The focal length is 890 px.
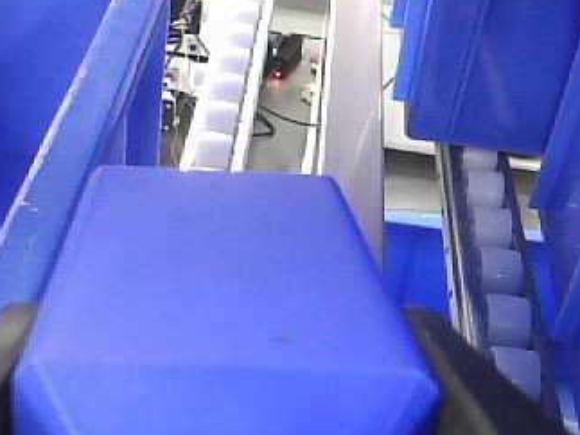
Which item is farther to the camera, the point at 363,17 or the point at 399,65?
the point at 363,17

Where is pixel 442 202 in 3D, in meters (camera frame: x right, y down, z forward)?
(0.100, -0.011, 0.596)

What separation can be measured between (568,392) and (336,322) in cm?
37.6

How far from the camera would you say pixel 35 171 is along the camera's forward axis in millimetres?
268

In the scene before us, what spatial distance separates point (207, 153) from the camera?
22.21 inches

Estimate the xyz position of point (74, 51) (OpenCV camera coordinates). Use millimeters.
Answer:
(-120, -92, 482)

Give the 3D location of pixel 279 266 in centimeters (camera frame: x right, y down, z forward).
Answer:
(-0.1, 0.7, 11.9)

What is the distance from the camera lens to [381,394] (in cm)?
9.4

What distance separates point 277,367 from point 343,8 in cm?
61.5

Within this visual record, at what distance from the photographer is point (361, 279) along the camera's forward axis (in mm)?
117

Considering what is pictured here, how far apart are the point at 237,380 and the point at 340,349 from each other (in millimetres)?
12

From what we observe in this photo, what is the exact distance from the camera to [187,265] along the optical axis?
0.384ft

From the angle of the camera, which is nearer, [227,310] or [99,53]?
[227,310]

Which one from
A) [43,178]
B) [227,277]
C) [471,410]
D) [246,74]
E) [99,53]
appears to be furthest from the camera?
[246,74]

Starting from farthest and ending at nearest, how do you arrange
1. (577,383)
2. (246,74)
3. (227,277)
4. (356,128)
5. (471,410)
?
1. (246,74)
2. (356,128)
3. (577,383)
4. (227,277)
5. (471,410)

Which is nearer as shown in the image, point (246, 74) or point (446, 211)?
point (446, 211)

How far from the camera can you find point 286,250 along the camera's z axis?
124 millimetres

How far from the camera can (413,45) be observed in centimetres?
55.5

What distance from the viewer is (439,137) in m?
0.574

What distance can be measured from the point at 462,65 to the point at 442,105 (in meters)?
0.031

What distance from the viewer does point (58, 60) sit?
48.6 cm

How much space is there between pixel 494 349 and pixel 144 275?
0.385 m

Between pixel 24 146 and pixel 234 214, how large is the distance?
42.3cm
